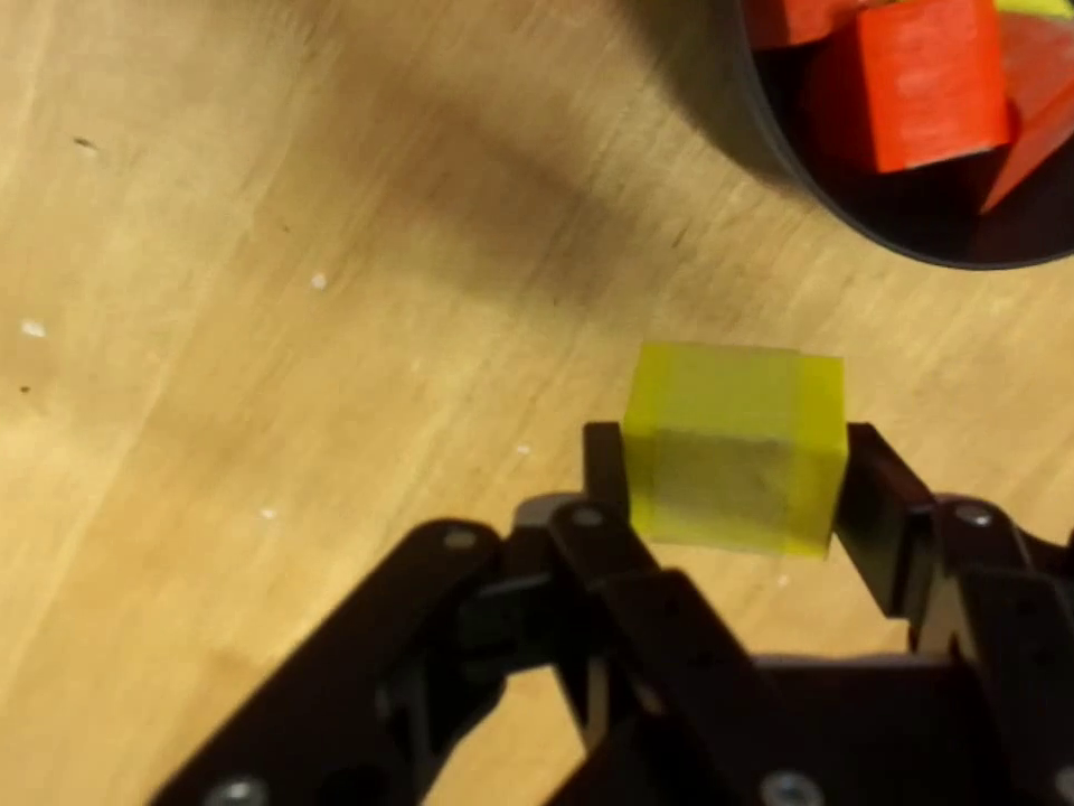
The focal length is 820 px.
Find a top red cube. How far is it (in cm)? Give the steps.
Pixel: (935, 88)
Opposite edges: (804, 98), (1006, 73)
Size in the image = sqrt((1006 - 804)^2 + (98 - 73)^2) = 204 px
Physical size ≈ 5.3 cm
Depth = focal length * physical size / size in the image = 820 * 5.3 / 204 = 21.3 cm
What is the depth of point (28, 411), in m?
0.249
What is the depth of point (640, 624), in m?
0.092
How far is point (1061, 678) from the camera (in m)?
0.083
